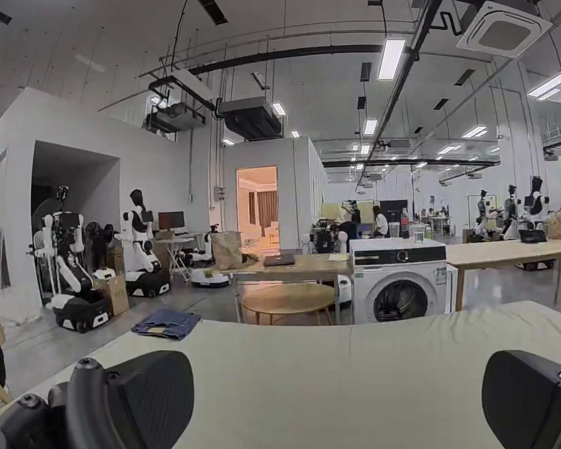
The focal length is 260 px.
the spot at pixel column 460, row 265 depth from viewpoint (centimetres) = 125
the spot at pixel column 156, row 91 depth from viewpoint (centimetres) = 448
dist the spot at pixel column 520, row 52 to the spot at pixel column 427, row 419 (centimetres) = 426
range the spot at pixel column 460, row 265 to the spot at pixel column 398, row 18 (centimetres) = 542
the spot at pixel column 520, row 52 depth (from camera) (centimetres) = 186
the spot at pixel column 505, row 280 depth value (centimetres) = 265
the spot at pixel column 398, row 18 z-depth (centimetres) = 384
